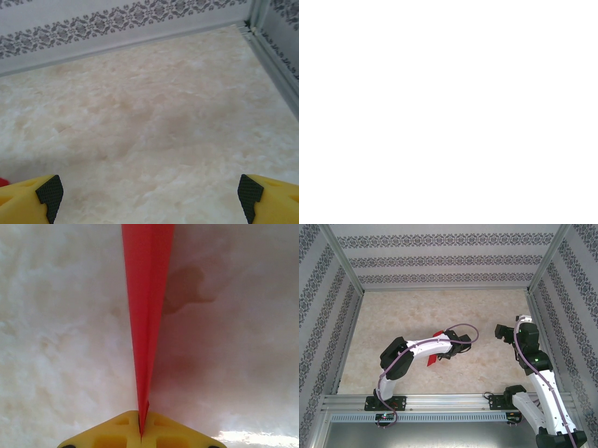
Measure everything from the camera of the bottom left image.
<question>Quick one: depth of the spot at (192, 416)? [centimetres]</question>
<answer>roughly 14.7 centimetres</answer>
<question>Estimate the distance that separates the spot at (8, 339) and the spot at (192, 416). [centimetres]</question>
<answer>roughly 22.4 centimetres</answer>
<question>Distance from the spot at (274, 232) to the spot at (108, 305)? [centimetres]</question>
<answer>roughly 11.7 centimetres</answer>
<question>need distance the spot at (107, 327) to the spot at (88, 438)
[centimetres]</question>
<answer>roughly 11.7 centimetres</answer>
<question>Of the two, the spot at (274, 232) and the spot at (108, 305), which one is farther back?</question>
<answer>the spot at (108, 305)</answer>
